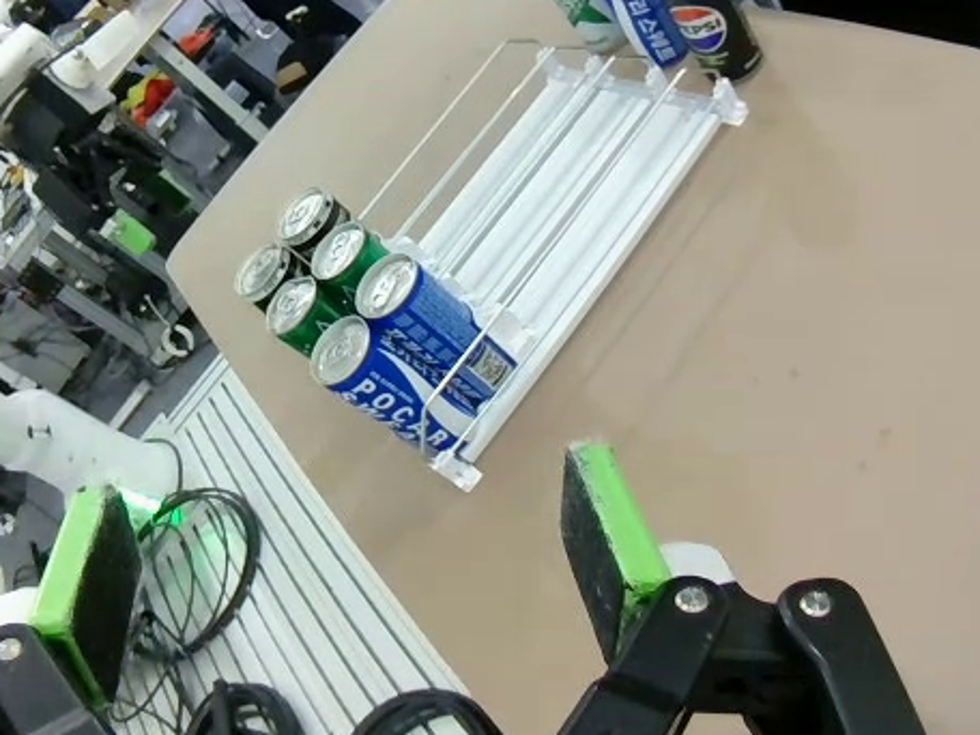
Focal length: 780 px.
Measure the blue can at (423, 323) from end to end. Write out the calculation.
Real span ≈ 13.1 cm
Edge pixels: (366, 273), (497, 387)
Span in pixels = √((497 − 366)² + (387 − 273)²) = 174 px
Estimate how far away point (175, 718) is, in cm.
79.3
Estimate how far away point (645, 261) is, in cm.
58.2
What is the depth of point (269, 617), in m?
0.82
